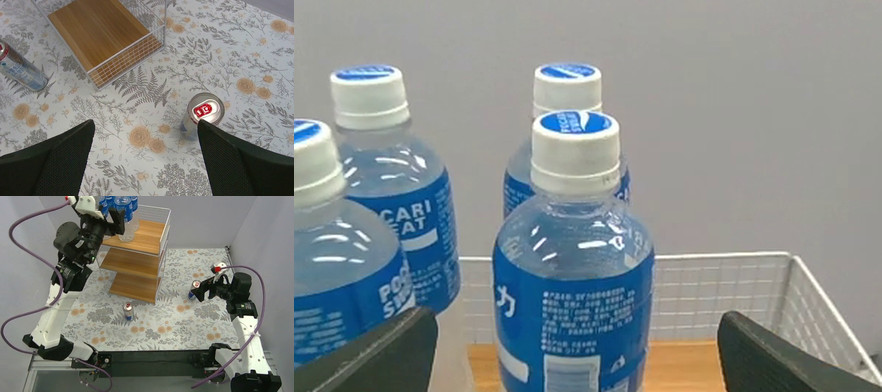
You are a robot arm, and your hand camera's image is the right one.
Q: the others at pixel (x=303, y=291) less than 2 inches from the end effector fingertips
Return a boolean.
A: false
